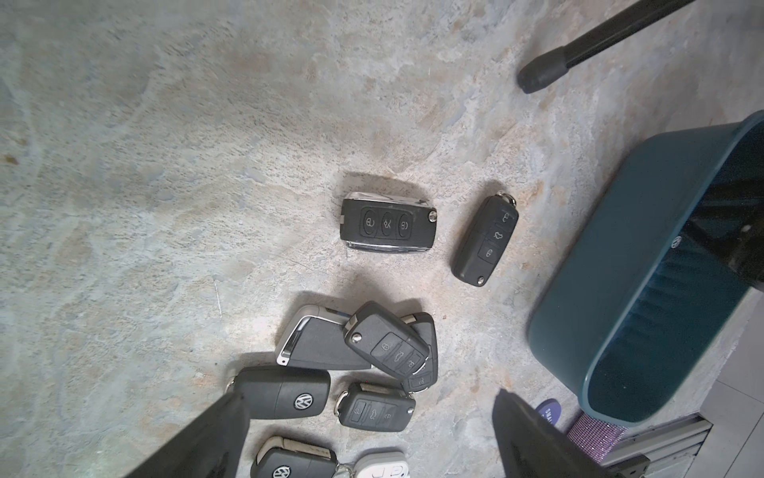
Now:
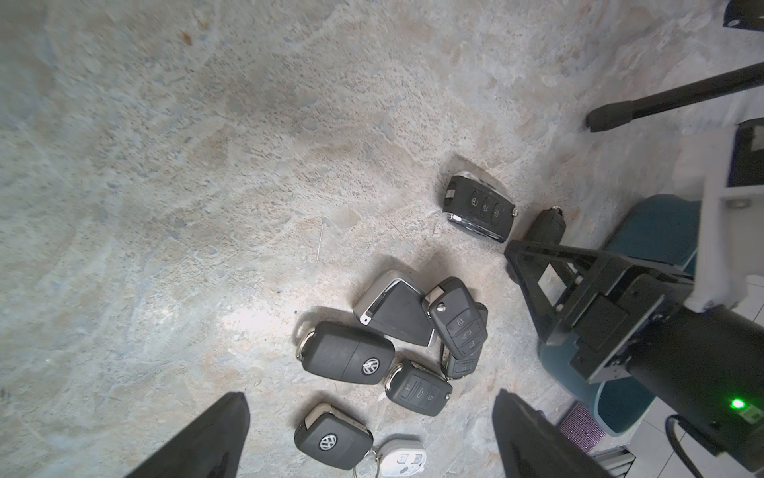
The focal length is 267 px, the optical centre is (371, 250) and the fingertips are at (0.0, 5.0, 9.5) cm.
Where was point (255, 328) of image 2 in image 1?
[180, 386]
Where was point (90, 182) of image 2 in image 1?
out of view
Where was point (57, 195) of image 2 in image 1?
out of view
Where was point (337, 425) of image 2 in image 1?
[287, 457]
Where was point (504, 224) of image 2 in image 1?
[420, 233]
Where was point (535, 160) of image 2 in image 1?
[458, 147]
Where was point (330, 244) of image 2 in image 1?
[230, 297]
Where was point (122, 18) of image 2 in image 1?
out of view
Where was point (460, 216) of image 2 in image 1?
[357, 242]
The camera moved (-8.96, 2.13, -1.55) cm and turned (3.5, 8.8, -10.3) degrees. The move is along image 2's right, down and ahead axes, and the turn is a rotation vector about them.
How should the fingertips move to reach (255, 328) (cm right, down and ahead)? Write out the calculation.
Same point in image 1: (180, 386)
Lens distortion: small
Corrected for the turn = (180, 386) rotated by (-3.5, -8.8, 10.3) degrees = (73, 382)
Shift in x = 73 - 255 = -182 px
Pixels from centre = 73 - 371 = -298 px
Depth = (focal length · move right - pixels from centre · move ahead) / shift = (267 · (-8.96) - (-298) · (-1.55)) / (-182) = (-2392.32 - 461.9) / (-182) = -2854.22 / (-182) = 15.7 cm
Right of the camera ≈ -6.8 cm
Down from the camera ≈ 4.3 cm
From the fingertips = (right, down, depth) - fingertips = (-6.8, 4.3, 15.7) - (0.0, 5.0, 9.5) = (-6.8, -0.7, 6.2) cm
If I closed now, would that point be between the fingertips? no
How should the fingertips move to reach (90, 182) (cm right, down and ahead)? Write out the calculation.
Same point in image 1: out of view, so can't triangulate
Depth ≈ 11.1 cm
Right of the camera = (x - centre x) · depth / focal length = (90 - 371) · 11.1 / 267 = -11.7 cm
Down from the camera = (y - centre y) · depth / focal length = (182 - 250) · 11.1 / 267 = -2.8 cm
From the fingertips = (right, down, depth) - fingertips = (-11.7, -2.8, 11.1) - (0.0, 5.0, 9.5) = (-11.7, -7.8, 1.6) cm
If I closed now, would that point be between the fingertips? no
